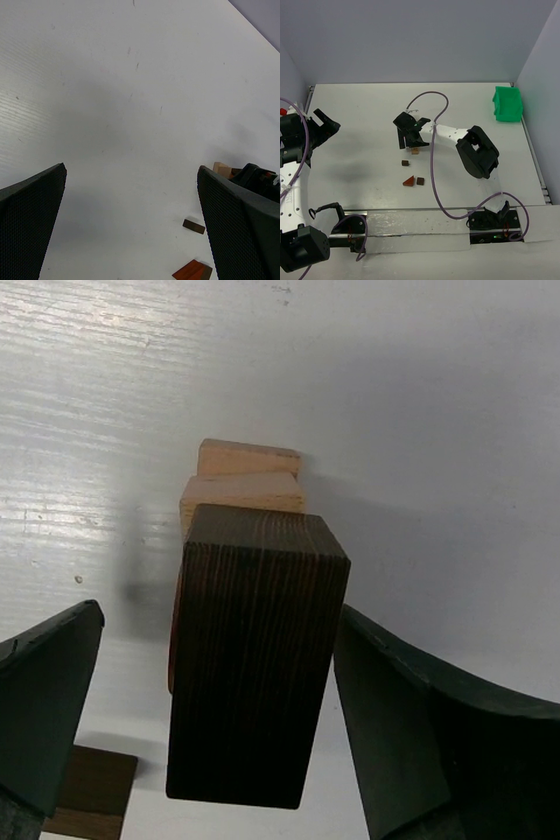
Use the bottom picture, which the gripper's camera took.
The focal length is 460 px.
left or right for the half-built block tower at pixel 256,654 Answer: Right!
